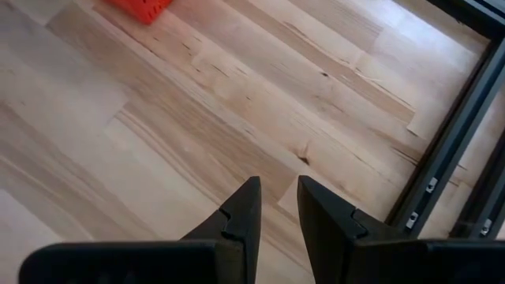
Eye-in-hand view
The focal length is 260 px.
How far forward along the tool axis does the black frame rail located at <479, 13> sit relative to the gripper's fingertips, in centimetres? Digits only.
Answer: 20.5
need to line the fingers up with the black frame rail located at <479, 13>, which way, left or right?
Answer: right
